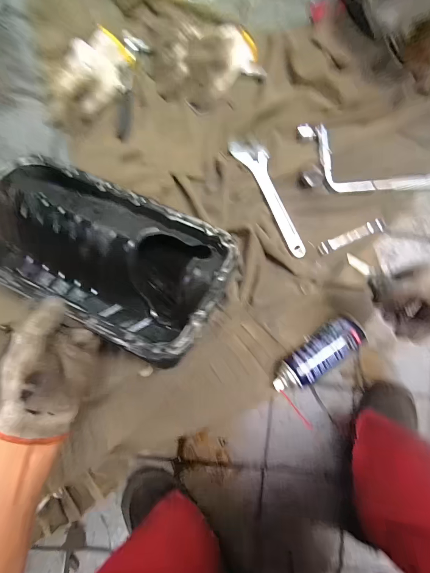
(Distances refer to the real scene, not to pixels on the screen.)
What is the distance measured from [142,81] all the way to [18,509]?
636mm

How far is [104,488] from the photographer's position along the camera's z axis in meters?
0.48

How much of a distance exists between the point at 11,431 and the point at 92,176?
343 millimetres

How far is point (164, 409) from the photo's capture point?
497 millimetres

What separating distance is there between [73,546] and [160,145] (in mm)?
705

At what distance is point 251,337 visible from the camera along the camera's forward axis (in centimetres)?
53.9

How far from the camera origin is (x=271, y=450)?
1.727ft

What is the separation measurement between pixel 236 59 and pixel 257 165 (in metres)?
0.20

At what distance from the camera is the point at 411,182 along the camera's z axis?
1.810 feet

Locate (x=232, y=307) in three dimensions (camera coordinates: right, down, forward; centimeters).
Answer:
(3.0, 3.6, 50.5)

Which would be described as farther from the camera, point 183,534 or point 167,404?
point 167,404

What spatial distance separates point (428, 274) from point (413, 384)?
0.32 m

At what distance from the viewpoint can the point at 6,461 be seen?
0.29m

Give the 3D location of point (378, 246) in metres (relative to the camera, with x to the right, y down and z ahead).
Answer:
(0.319, -0.078, 0.566)

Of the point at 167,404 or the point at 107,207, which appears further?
the point at 167,404

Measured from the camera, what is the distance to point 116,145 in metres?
0.52

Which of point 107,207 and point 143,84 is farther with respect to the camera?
point 143,84

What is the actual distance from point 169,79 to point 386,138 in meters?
0.44

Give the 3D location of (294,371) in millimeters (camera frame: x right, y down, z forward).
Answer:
(134, 144, 488)

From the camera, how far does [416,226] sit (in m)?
0.58

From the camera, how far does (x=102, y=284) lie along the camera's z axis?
43.1cm
